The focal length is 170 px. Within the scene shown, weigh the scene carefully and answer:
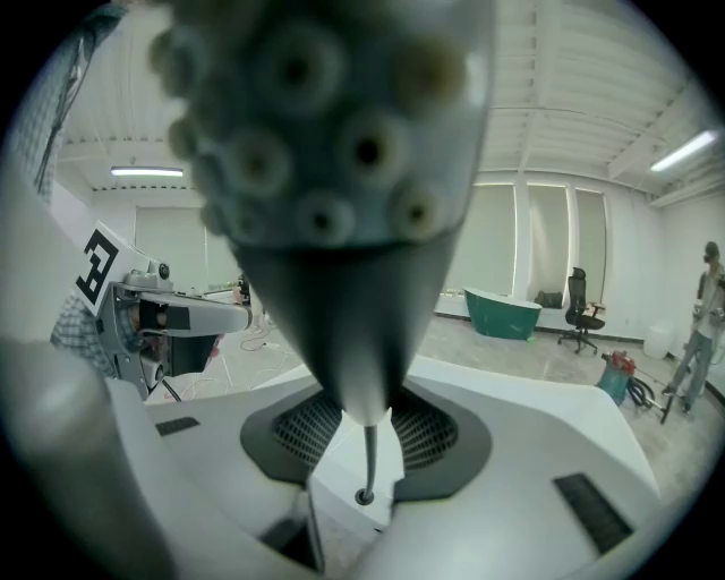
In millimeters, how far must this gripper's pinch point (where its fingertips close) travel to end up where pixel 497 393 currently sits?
1039

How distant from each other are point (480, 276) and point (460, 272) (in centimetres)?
43.3

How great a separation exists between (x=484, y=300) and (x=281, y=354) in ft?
10.229

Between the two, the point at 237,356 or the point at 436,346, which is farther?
the point at 436,346

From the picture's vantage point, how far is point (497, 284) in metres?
2.901

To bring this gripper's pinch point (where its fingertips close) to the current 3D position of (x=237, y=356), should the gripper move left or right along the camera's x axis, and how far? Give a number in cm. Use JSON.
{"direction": "left", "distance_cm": 166.6}

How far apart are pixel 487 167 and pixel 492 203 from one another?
0.725 meters

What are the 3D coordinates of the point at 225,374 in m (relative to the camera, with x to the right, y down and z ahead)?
(-1.527, 0.946, 1.469)

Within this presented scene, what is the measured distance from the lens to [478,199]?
287.5 cm

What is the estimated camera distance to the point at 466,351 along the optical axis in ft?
6.848

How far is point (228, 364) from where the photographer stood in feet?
5.460

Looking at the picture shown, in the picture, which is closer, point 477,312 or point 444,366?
point 444,366

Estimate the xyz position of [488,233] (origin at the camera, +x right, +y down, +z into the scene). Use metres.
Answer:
(2.503, -1.109, 2.877)

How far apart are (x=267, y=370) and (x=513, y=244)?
447.2cm

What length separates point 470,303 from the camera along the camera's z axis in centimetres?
266.1

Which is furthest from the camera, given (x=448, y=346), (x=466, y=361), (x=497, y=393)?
(x=448, y=346)

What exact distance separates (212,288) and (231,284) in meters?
0.583

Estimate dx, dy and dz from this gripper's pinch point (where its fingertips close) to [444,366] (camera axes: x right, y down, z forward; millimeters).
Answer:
(463, 383, 754)

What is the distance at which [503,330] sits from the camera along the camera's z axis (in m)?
2.280

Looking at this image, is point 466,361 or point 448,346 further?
point 448,346

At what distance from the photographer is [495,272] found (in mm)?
2900

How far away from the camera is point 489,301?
7.668 feet

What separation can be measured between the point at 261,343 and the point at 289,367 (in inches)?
33.99

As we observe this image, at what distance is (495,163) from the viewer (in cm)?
223.0

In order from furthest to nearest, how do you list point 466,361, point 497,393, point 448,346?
1. point 448,346
2. point 466,361
3. point 497,393

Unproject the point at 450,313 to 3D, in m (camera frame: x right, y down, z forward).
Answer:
(1.885, 0.524, 3.461)
